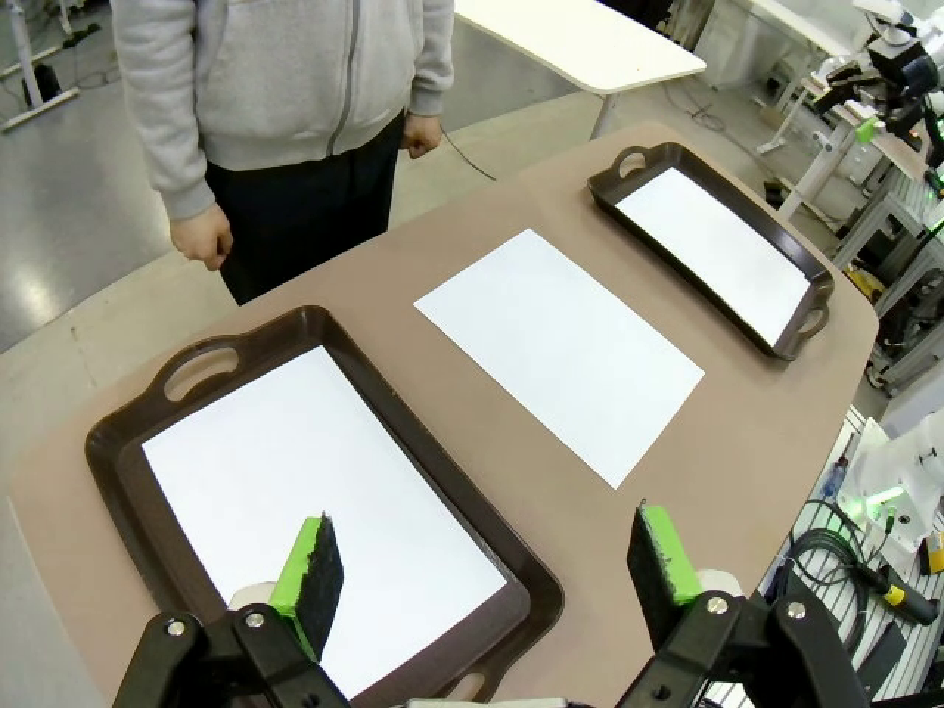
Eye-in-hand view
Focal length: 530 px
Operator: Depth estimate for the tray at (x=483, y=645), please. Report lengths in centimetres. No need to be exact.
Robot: About 41 centimetres
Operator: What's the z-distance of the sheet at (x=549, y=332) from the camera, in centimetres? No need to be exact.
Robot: About 60 centimetres
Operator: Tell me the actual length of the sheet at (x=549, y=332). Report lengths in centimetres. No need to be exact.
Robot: About 29 centimetres
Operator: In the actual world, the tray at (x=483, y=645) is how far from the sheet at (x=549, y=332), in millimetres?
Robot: About 346 millimetres
